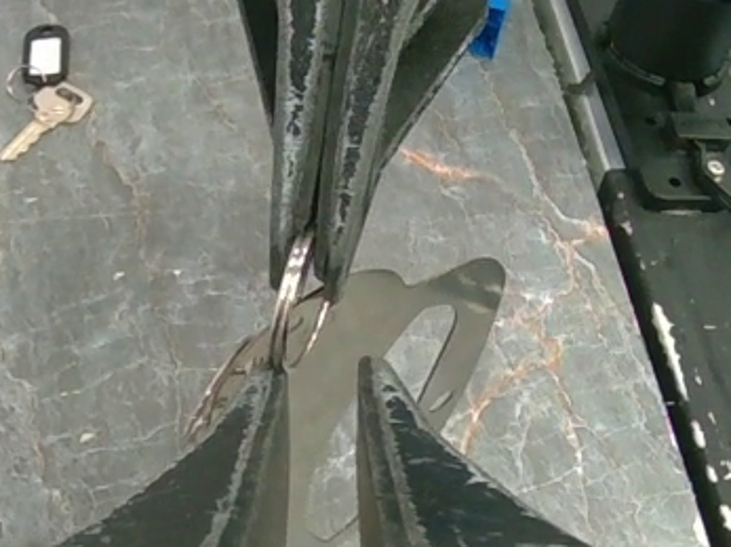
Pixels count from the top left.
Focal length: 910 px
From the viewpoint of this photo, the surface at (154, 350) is 35.5 cm away.
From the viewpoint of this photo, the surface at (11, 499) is 31.4 cm away.
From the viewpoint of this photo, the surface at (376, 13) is 13.2 cm away.
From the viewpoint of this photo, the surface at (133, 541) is 7.9 cm away.
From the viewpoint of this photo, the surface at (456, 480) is 9.7 cm away.
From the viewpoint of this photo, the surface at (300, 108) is 13.4 cm away.
